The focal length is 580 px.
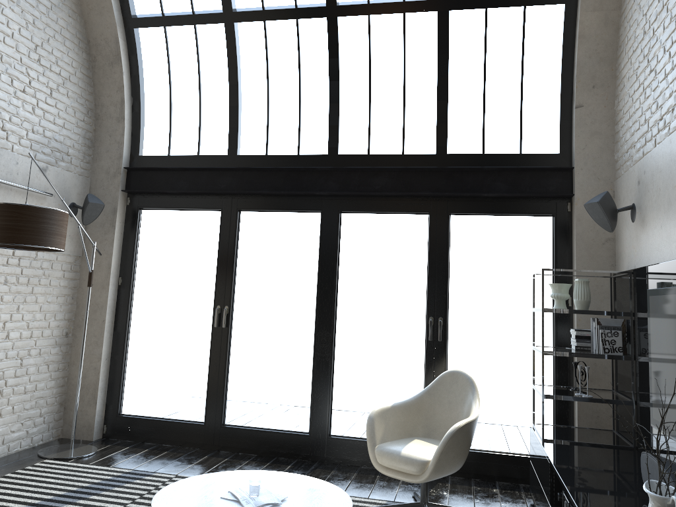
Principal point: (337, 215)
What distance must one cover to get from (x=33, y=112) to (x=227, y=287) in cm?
231

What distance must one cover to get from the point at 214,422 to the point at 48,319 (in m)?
1.78

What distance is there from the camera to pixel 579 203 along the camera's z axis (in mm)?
4895

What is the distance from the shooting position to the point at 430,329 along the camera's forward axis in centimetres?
507

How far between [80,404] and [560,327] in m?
4.44

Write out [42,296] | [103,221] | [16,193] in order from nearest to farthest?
[16,193]
[42,296]
[103,221]

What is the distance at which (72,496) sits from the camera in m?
3.98

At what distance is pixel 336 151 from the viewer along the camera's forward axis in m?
5.53

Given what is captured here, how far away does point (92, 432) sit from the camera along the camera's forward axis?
549 cm

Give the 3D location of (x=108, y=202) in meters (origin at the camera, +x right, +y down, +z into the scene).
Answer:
(-2.29, -0.13, 5.83)

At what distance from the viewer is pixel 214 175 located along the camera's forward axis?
5.73 meters

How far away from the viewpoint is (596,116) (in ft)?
16.2

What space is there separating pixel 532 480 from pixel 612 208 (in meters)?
2.06

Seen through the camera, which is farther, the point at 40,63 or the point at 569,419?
the point at 40,63

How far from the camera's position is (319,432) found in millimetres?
5178

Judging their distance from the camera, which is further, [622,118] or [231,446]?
[231,446]

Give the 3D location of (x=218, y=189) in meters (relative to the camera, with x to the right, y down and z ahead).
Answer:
(-1.17, -0.26, 5.70)

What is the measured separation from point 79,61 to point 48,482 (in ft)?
12.4

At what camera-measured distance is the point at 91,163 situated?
5.93 meters

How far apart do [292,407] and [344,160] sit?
382 centimetres

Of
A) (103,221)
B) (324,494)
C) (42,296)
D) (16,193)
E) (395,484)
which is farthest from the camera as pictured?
(103,221)

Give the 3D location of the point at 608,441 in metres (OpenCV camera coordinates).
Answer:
(1.82, 1.52, 3.93)

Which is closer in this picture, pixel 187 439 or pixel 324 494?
pixel 324 494
